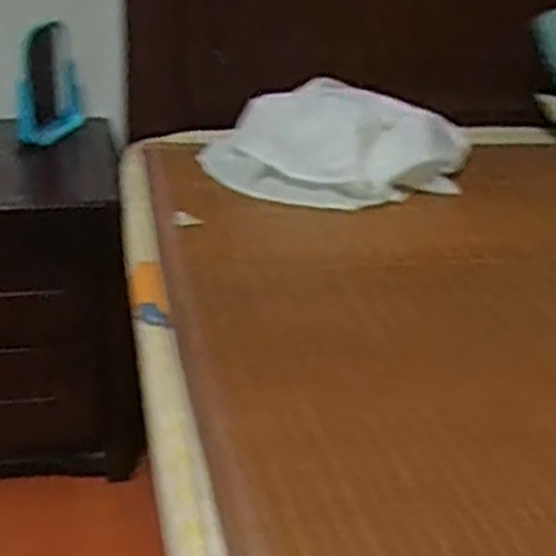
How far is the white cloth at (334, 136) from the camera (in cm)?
115.4
